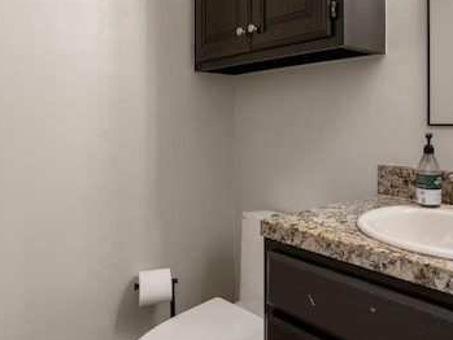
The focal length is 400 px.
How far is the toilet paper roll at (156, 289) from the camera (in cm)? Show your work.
Endpoints: (154, 269), (154, 304)
Physical span ~ 14.3 cm
Span in pixels = 304 - 269 = 35 px
Distance = focal length * physical span / span in pixels = 400 * 14.3 / 35 = 163.4 cm
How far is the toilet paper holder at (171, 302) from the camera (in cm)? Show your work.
Endpoints: (134, 283), (178, 282)
Physical span ~ 18.7 cm
Span in pixels = sqrt((178 - 134)**2 + (283 - 282)**2) = 44 px
Distance = focal length * physical span / span in pixels = 400 * 18.7 / 44 = 170.0 cm
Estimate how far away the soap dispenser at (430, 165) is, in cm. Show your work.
Endpoints: (428, 132), (428, 207)
Physical span ~ 21.3 cm
Span in pixels = 207 - 132 = 75 px
Distance = focal length * physical span / span in pixels = 400 * 21.3 / 75 = 113.6 cm
